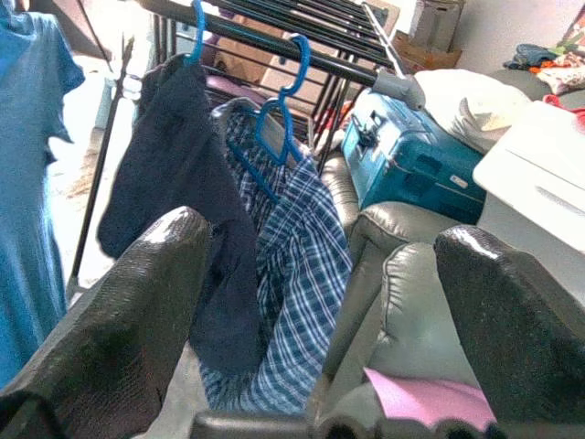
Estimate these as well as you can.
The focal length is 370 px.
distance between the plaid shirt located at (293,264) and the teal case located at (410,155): 618 millimeters.
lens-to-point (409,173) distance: 940 millimeters.
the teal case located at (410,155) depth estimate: 928 millimeters.
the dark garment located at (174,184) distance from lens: 383 millimeters.
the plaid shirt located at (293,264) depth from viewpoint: 425 millimeters.
